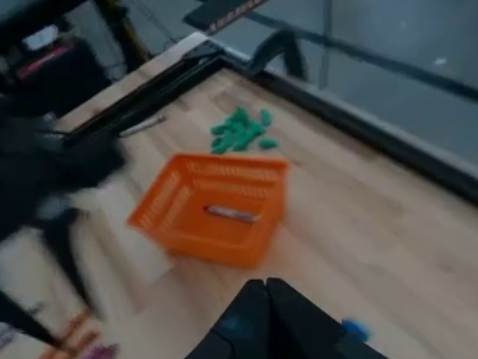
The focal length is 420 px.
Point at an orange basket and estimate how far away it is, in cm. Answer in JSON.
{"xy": [203, 180], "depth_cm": 50.1}
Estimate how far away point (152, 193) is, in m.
0.468
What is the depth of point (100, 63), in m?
2.519
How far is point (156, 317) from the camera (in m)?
0.424
